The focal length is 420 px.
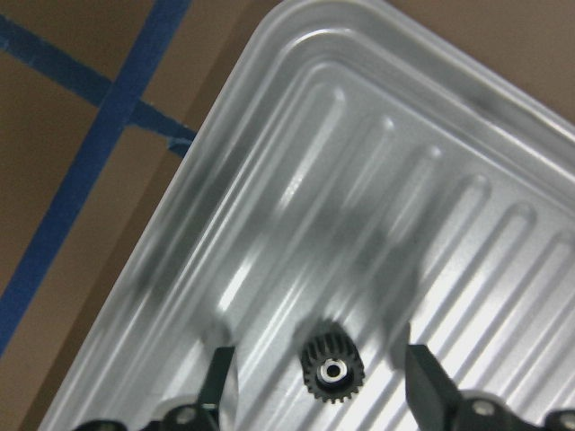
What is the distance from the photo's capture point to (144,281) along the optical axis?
14.5 centimetres

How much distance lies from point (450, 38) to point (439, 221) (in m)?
0.061

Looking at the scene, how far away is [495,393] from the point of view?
0.512 feet

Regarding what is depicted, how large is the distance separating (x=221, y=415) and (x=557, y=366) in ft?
0.410

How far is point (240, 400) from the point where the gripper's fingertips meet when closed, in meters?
0.032

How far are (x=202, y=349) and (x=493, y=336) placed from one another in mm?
107

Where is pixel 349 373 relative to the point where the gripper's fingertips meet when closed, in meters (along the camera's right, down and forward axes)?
(0.009, -0.004, -0.014)

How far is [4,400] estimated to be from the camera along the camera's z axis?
153 millimetres

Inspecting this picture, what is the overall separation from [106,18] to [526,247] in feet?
0.532

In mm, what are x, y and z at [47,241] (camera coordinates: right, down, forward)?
(-85, 10, 143)

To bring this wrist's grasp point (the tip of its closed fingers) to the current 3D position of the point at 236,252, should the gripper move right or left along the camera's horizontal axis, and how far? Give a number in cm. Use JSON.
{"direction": "left", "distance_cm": 3.0}

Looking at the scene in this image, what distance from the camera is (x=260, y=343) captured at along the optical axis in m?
0.151

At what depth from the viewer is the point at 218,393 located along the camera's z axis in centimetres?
12.2

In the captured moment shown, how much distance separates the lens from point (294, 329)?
0.150 meters

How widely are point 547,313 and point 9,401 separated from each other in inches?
7.93

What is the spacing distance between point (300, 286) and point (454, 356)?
0.063 m

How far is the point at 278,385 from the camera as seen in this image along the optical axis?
15.3cm

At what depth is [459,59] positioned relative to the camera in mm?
132

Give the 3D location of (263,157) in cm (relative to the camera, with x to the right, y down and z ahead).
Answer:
(-1.0, -1.9, 14.0)

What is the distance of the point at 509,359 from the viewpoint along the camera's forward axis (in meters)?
0.154

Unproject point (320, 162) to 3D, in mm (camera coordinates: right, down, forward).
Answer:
(9, -17, 141)
